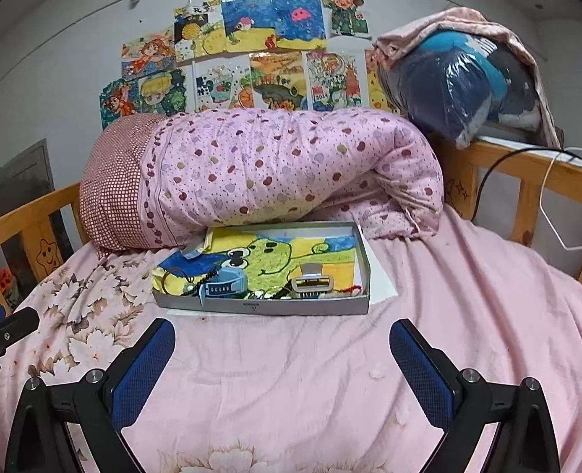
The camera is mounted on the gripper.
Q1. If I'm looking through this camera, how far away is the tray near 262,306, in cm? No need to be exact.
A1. 35 cm

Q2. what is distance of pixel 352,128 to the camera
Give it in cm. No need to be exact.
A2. 48 cm

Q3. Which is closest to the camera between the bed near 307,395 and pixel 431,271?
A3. the bed near 307,395

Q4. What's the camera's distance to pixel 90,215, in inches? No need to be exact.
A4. 21 in

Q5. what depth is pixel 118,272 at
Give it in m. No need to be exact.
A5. 0.50 m

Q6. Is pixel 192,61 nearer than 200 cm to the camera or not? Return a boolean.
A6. true

